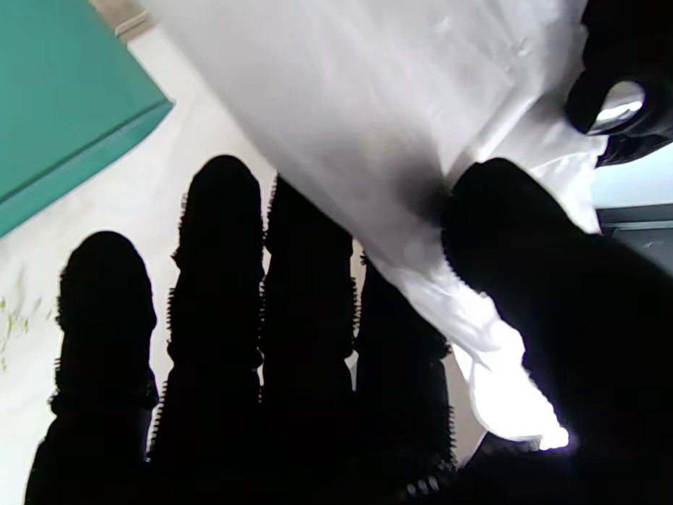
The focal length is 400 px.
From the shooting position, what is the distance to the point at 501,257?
0.074 meters

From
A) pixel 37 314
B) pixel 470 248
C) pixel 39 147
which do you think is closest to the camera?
pixel 470 248

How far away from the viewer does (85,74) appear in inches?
9.86

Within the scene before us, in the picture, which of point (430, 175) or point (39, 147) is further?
point (39, 147)

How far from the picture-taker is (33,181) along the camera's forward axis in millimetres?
226

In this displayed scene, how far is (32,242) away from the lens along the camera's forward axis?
53.0 centimetres

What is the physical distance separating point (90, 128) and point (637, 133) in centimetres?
28.3

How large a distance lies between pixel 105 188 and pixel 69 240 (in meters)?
0.095

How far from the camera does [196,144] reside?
65.1 cm

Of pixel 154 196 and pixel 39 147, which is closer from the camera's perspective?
pixel 39 147

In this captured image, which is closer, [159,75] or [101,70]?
[101,70]

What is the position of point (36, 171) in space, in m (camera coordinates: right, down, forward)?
(-0.186, -0.050, 0.228)

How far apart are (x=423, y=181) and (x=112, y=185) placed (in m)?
0.620

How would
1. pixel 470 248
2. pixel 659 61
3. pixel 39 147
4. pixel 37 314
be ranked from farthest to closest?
pixel 37 314 > pixel 39 147 > pixel 659 61 > pixel 470 248

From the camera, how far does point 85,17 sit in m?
0.257

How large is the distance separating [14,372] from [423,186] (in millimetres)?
665

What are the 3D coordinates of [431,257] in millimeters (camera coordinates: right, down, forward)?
(23, 1, 99)

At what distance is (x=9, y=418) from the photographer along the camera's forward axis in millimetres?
516

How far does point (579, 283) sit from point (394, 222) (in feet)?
0.135

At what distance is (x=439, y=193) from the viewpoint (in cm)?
9.6

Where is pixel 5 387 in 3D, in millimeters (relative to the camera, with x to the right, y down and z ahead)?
(-467, 190, 513)

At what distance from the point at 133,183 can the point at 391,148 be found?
61.4cm

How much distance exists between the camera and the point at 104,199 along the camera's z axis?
22.83 inches
